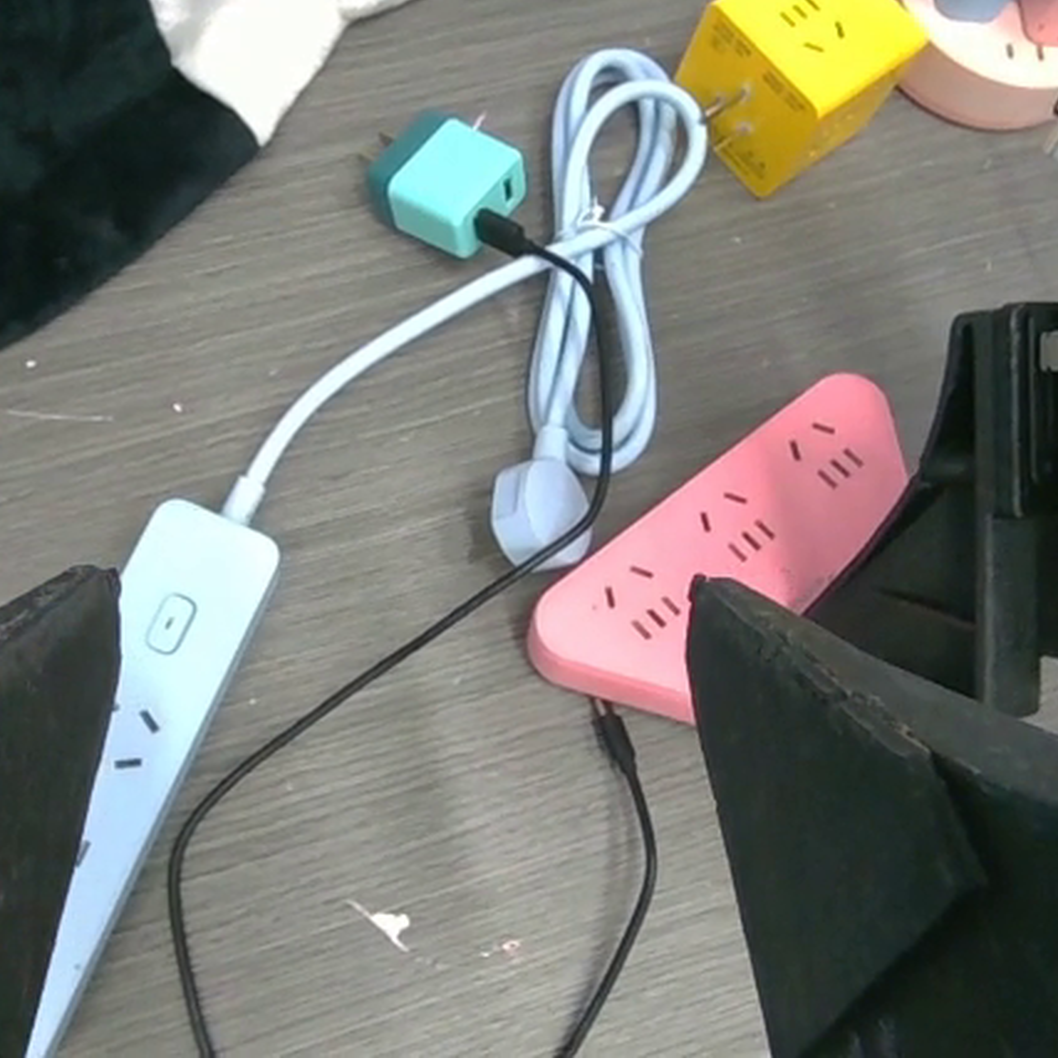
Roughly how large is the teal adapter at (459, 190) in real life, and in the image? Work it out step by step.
Real size ≈ 5.2 cm
Edges: (382, 152), (508, 215)
Size in pixels = sqrt((508 - 382)^2 + (215 - 152)^2) = 141 px
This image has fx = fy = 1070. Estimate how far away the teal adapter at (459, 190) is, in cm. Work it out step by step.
Depth = focal length * real size / size in pixels = 1070 * 5.2 / 141 = 39.5 cm
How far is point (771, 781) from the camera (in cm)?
11.4
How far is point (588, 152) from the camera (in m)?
0.393
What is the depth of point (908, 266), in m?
0.422
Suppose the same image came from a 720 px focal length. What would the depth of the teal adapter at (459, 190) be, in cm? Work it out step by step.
Depth = focal length * real size / size in pixels = 720 * 5.2 / 141 = 26.6 cm
